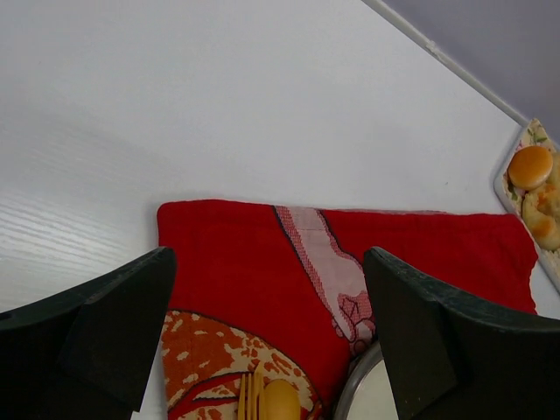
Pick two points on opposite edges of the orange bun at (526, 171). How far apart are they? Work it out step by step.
Actual span ~ 7.6 cm
Edges: (516, 187), (543, 147)
Span in the image = sqrt((543 - 516)**2 + (187 - 147)**2) = 48 px
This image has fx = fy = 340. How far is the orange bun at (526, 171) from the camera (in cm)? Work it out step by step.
Distance from the camera = focal length * actual span / span in the image = 340 * 7.6 / 48 = 53.8 cm
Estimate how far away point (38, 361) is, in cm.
6.7
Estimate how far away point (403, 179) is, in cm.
43.1
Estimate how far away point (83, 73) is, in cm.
26.7
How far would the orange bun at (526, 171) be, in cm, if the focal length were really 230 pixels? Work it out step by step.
Distance from the camera = focal length * actual span / span in the image = 230 * 7.6 / 48 = 36.4 cm
